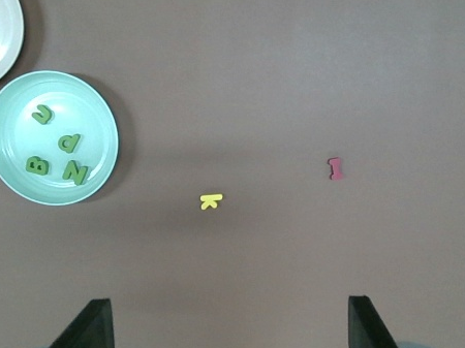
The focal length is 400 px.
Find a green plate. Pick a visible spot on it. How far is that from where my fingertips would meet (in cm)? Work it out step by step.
Where the fingertips would meet: at (231, 303), depth ≈ 16.4 cm
Green plate: at (52, 143), depth ≈ 60.1 cm
Forward = object depth − fingertip depth = 60.1 − 16.4 = 43.7 cm
Right of the fingertips ≈ -30.0 cm
Down from the fingertips ≈ -8.2 cm
Total distance = √(forward² + right² + down²) = √(43.7² + (-30.0)² + (-8.2)²) = 53.6 cm
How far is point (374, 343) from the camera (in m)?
0.115
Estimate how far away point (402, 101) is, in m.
0.589
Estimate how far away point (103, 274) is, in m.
0.636
